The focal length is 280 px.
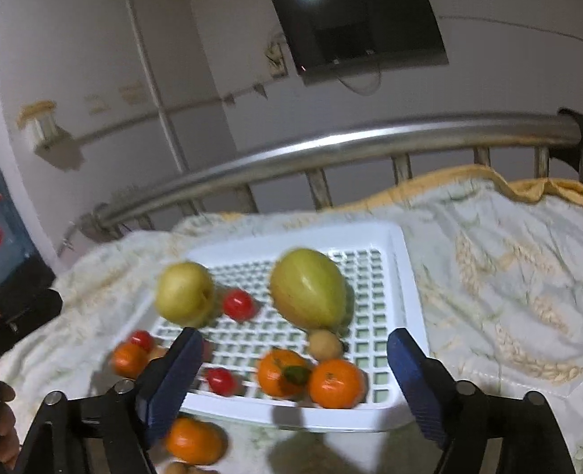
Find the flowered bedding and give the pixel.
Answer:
(540, 294)

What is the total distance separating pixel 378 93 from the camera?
3.980ft

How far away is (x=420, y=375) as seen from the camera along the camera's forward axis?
0.076 m

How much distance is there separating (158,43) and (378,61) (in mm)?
1056

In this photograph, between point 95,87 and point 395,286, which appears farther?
point 95,87

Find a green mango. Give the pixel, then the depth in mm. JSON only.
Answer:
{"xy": [308, 294], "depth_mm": 213}

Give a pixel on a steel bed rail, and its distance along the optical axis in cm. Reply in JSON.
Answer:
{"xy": [339, 142], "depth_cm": 40.1}

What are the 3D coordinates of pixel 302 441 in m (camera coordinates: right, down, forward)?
(0.008, 0.143, 0.154)

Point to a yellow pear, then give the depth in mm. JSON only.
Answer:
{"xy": [185, 294], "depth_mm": 258}

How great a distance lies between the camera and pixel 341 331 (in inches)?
9.04

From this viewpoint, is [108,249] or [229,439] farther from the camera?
[108,249]

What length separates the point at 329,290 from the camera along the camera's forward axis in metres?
0.213

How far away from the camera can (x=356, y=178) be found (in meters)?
1.418

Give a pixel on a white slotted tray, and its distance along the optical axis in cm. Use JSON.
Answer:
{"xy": [406, 272], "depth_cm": 23.9}

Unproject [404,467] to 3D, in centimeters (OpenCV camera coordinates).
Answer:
(7.1, 14.1, 11.5)

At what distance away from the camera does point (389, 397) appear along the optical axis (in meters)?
0.161

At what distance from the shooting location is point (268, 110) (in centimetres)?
140.8

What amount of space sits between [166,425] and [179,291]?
0.205 metres

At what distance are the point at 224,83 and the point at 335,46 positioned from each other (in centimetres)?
65.6

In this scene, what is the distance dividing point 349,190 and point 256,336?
130.5 cm

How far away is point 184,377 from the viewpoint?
0.277ft

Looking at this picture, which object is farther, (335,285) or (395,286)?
(395,286)
